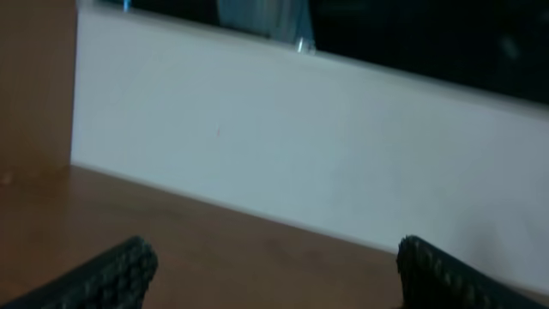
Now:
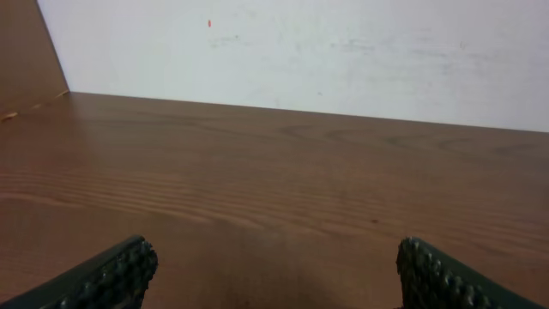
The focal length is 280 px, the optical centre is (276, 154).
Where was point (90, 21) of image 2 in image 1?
[115, 112]
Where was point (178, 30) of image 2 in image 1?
[191, 135]
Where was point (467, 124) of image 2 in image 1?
hidden
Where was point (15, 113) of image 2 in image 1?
[9, 179]
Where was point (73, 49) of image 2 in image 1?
[90, 130]
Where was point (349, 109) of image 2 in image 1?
[330, 232]
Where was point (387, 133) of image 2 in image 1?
[363, 265]
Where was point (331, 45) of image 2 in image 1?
[321, 174]
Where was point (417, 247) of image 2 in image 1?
on the gripper
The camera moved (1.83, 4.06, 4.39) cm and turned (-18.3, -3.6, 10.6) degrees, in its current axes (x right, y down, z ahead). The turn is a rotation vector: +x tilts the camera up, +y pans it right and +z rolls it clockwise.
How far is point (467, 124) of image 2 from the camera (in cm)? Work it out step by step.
In image 1: hidden, so can't triangulate
Depth by eye ≈ 59.7 cm
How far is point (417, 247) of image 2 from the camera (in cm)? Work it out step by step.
In image 1: it moves with the camera, so can't triangulate
Depth by eye ≈ 9.5 cm
